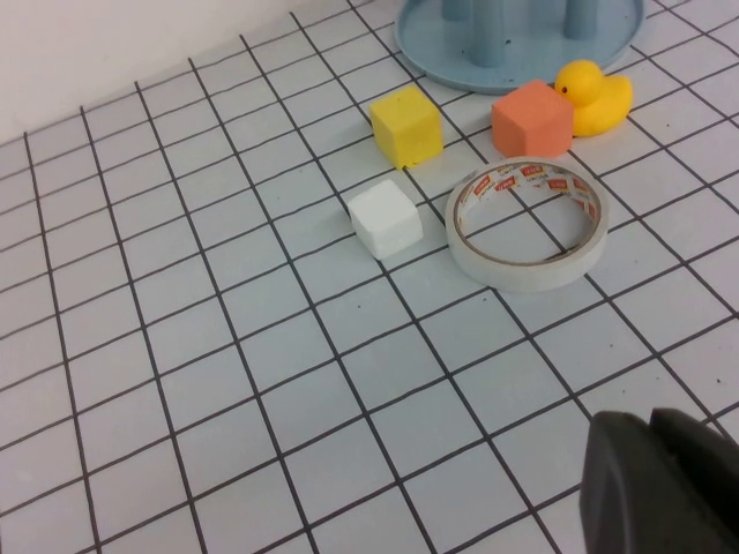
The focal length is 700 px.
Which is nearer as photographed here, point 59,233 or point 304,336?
point 304,336

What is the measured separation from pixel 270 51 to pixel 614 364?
393mm

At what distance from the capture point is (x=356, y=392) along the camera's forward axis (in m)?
0.37

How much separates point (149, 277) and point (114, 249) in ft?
0.13

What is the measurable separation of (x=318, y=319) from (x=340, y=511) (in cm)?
11.6

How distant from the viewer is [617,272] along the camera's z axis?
394 mm

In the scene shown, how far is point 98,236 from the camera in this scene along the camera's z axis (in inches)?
18.92

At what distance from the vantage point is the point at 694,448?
0.320 feet

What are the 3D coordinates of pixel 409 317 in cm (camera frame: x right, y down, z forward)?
(2.1, 2.0, 39.7)

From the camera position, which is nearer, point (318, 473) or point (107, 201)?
point (318, 473)

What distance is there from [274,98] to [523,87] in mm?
202

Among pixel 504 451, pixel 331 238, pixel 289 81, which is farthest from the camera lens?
pixel 289 81

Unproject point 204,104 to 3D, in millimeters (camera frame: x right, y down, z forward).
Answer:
(-132, -142, 559)

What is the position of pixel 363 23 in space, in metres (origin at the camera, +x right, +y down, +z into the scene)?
(-0.007, -0.221, 0.598)

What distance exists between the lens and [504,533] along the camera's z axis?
314 millimetres

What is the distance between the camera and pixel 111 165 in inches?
20.81

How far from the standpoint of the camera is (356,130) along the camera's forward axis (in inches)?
20.10

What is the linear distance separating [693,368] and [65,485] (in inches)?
12.70

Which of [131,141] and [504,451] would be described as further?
[131,141]

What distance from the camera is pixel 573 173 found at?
1.376 ft

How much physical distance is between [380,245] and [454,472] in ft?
0.47

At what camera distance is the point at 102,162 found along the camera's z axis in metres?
0.53

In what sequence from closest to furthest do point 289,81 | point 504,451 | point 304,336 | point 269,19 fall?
point 504,451
point 304,336
point 289,81
point 269,19
